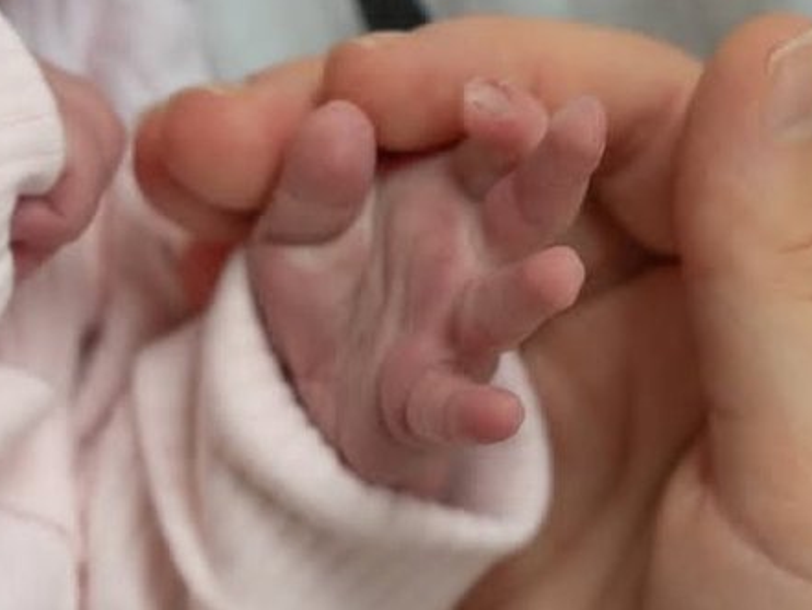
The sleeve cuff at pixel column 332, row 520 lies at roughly 43.2cm from the camera.
